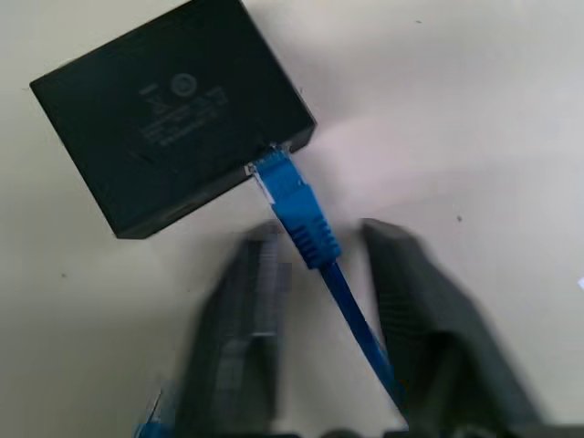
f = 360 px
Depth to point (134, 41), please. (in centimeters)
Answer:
8.9
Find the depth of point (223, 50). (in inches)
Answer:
3.5
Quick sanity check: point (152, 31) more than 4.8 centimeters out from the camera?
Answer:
yep
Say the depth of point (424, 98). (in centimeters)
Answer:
10.8
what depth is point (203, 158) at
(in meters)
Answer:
0.087
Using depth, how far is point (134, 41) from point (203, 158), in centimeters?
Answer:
3.4
